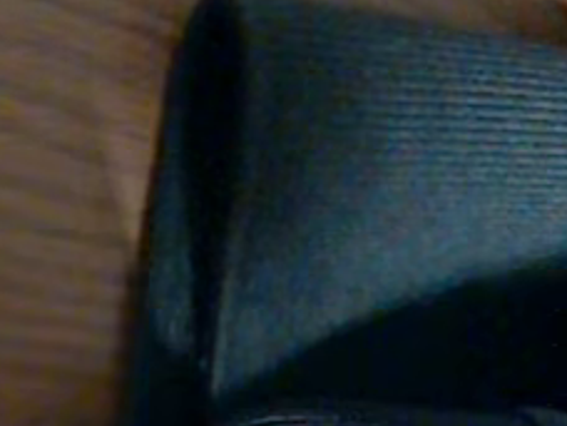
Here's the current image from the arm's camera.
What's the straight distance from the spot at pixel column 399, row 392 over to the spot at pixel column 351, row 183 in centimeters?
approximately 3.3 cm
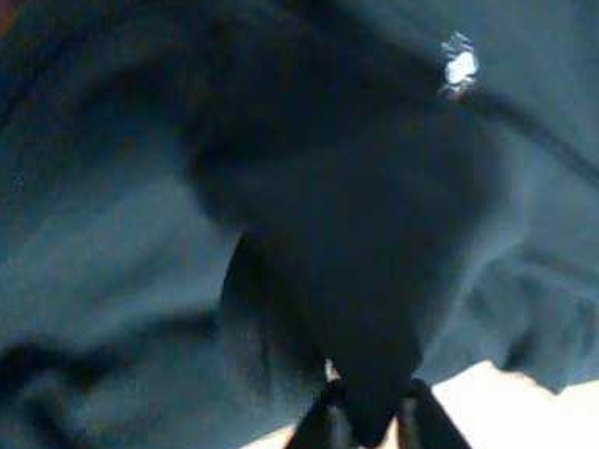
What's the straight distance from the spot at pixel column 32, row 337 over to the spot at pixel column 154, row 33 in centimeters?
approximately 8.3 cm
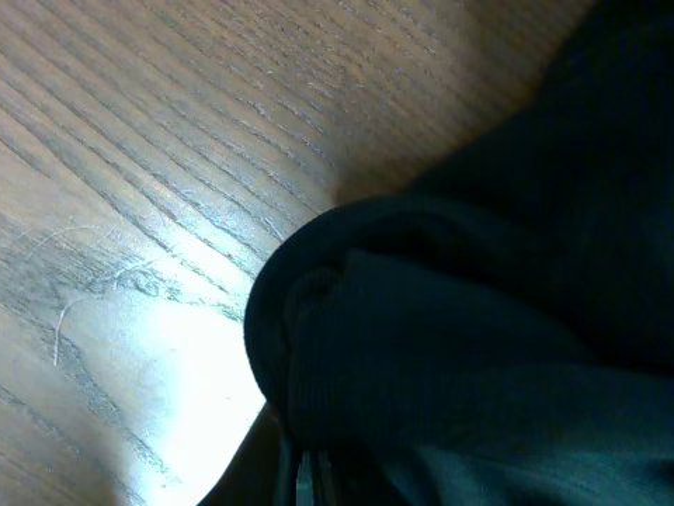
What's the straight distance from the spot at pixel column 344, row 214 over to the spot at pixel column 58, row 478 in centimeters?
approximately 14.2 cm
